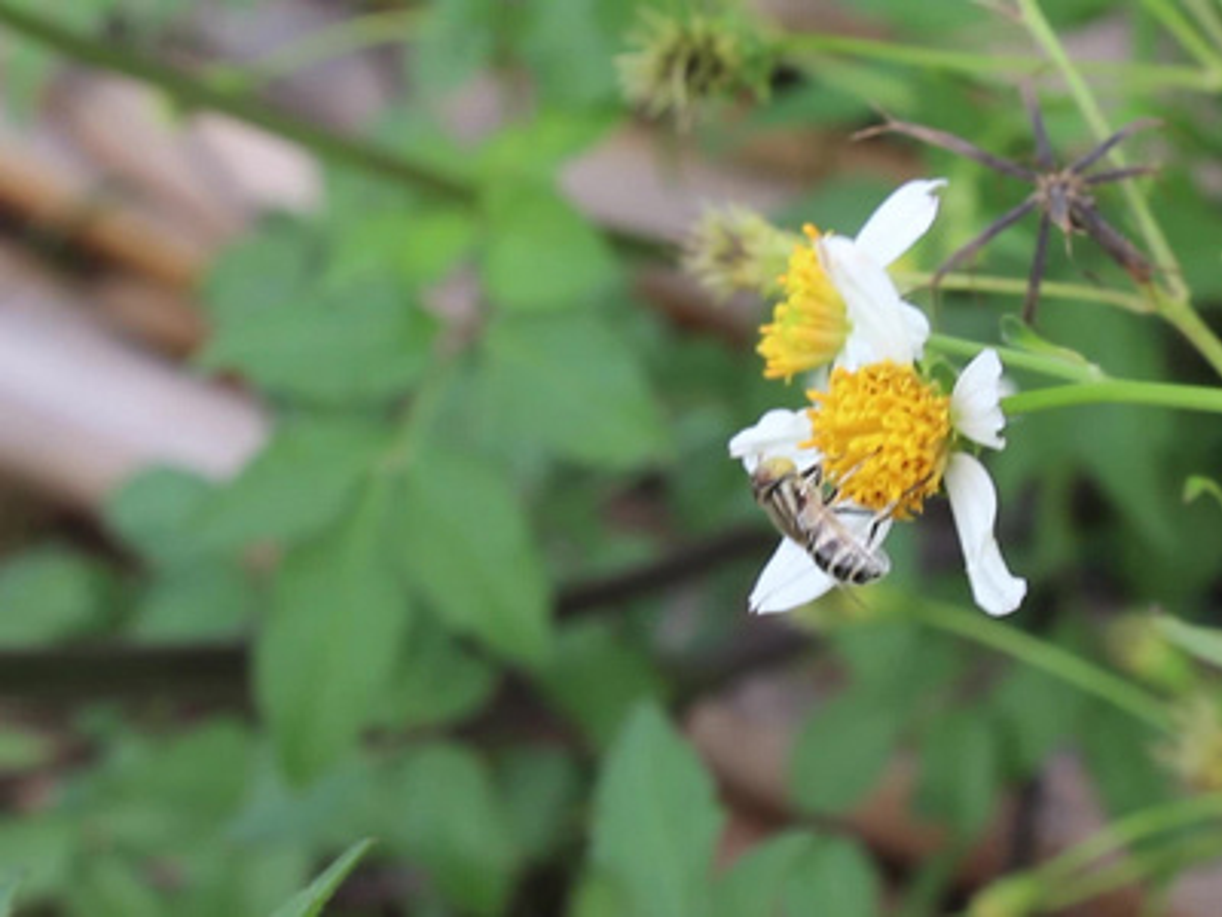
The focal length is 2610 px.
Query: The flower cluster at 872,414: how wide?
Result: 18 mm.
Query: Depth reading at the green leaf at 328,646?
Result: 219 mm.
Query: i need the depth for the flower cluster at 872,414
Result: 149 mm.
